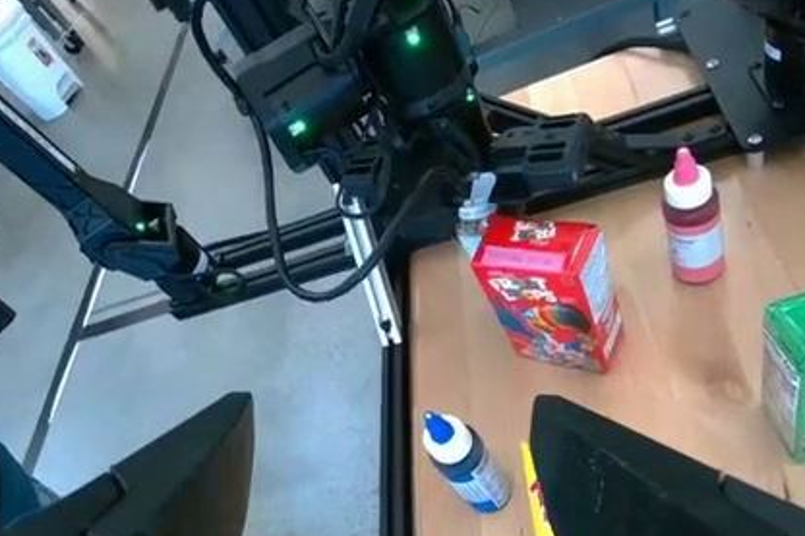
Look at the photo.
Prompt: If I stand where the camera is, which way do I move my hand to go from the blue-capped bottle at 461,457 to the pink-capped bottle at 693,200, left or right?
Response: right

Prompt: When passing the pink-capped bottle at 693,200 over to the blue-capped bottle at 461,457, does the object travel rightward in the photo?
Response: no

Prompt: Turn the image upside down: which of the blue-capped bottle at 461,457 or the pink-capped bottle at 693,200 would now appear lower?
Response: the pink-capped bottle

